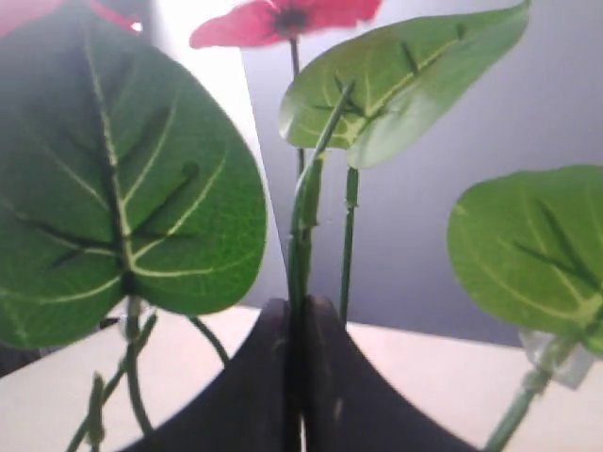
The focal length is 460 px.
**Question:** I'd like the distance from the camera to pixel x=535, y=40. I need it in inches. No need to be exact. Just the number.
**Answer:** 28

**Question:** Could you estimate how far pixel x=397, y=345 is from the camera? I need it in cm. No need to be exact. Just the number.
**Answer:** 66

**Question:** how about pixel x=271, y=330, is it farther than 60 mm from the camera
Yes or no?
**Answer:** Yes.

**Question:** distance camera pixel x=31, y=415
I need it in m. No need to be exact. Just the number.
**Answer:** 0.66

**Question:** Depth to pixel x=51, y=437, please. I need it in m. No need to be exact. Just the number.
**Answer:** 0.59

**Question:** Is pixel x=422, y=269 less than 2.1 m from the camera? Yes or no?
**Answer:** Yes.

